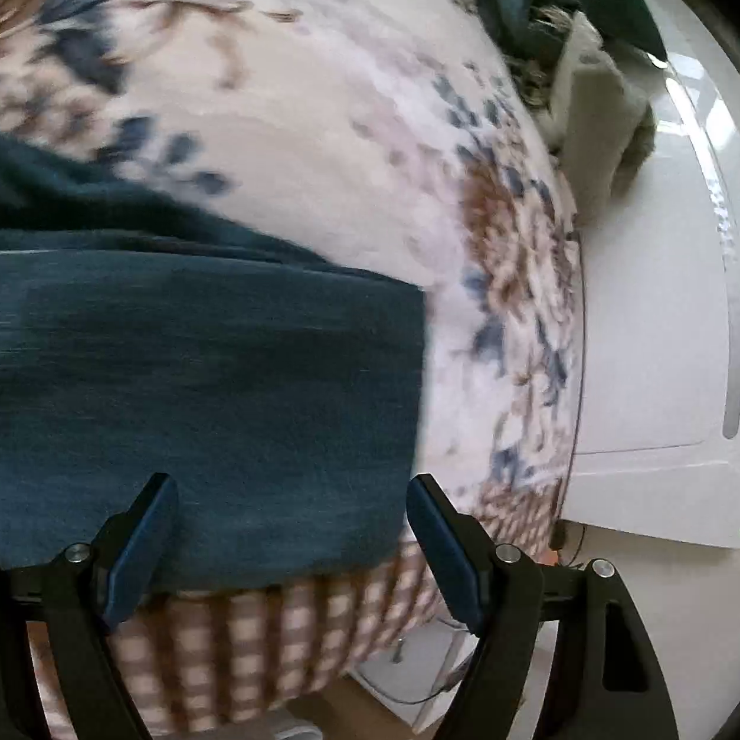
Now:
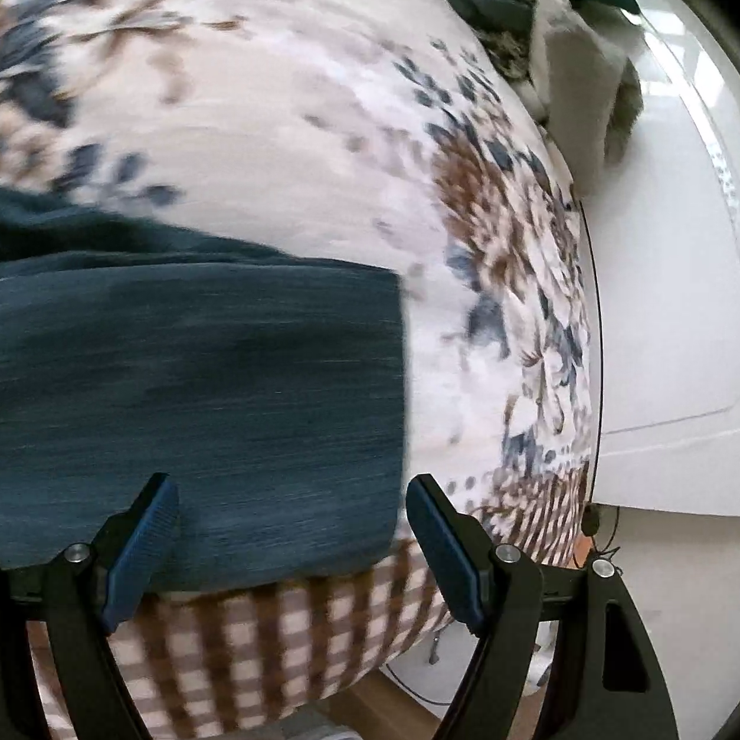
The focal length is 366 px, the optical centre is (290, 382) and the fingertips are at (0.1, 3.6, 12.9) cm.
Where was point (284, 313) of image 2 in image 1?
[321, 319]
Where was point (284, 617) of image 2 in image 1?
[287, 613]
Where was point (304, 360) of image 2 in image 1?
[329, 366]
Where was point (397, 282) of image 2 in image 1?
[422, 299]
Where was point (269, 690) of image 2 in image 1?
[265, 684]
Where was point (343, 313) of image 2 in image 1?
[378, 324]
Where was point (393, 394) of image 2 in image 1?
[408, 405]
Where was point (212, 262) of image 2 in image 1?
[260, 261]
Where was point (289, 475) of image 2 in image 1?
[300, 478]
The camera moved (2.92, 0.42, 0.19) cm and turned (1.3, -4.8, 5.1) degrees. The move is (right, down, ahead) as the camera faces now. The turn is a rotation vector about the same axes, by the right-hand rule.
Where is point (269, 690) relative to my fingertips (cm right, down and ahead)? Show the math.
Match in image 1: (265, 684)
Lens distortion: too large to triangulate
Estimated depth: about 17.1 cm
Right of the camera: about -1.4 cm
Down from the camera: about 19.7 cm
Offset = (right, down, depth) - fingertips = (-1.4, 19.7, 17.1) - (0.1, 3.6, 12.9) = (-1.5, 16.1, 4.2) cm
Between the fingers? no
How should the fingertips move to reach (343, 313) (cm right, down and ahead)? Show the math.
Match in image 1: (378, 324)
Lens distortion: small
Corrected for the turn = (378, 324) rotated by (-1.3, 4.8, -5.1) degrees = (405, 322)
Shift in x = 405 - 343 = 62 px
Pixels from centre = 405 - 290 = 115 px
Depth = (focal length * move right - pixels from centre * move ahead) / shift = (366 * 2.92 - 115 * 0.19) / 62 = (1068.72 - 21.85) / 62 = 1046.87 / 62 = 16.9 cm
Right of the camera = (x - centre x) * depth / focal length = (343 - 290) * 16.9 / 366 = 2.4 cm
Down from the camera = (y - centre y) * depth / focal length = (313 - 382) * 16.9 / 366 = -3.2 cm
Offset = (right, down, depth) - fingertips = (2.4, -3.2, 16.9) - (0.1, 3.6, 12.9) = (2.3, -6.8, 4.0) cm
Between the fingers? no
